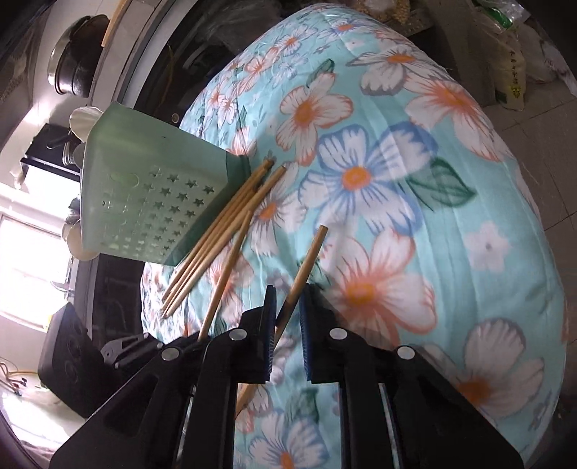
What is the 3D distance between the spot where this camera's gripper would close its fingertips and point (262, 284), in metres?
0.020

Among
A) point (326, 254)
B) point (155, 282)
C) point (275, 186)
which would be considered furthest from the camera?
point (155, 282)

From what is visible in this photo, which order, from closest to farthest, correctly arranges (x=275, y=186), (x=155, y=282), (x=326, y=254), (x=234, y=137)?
(x=326, y=254), (x=275, y=186), (x=234, y=137), (x=155, y=282)

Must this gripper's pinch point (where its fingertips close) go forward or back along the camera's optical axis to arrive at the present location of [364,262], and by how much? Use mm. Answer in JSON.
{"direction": "back", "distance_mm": 36}

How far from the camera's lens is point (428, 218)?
2.91 inches

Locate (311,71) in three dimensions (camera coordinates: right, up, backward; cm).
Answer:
(2.0, 13.3, -13.9)

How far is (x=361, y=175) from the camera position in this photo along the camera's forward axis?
9.8cm

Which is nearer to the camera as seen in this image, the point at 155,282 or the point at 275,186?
the point at 275,186

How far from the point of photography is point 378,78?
0.326 feet

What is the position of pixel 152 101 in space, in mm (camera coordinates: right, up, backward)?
(-623, 639, -749)

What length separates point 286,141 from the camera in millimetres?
150

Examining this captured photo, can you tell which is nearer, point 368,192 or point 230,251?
point 368,192

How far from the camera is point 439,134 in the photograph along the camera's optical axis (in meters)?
0.072

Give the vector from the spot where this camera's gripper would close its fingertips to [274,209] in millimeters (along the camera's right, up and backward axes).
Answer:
(-8, 56, -17)

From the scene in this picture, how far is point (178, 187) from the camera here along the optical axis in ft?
0.538

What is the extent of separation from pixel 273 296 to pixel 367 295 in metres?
0.049

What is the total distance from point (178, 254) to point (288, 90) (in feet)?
0.713

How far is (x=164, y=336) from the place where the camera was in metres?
0.258

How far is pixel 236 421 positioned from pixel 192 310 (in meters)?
0.123

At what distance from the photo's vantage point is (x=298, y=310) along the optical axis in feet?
0.377

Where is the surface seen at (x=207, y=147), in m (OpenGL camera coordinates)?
(-0.070, 0.081, -0.178)

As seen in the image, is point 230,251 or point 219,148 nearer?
point 230,251

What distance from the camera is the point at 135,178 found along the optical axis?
0.457 ft

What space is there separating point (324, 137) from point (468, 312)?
0.380ft

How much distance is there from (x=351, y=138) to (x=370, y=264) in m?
0.065

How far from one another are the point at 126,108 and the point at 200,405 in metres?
0.201

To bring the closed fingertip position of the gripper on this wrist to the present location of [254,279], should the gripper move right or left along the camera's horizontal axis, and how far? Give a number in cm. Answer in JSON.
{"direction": "left", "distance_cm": 2.2}
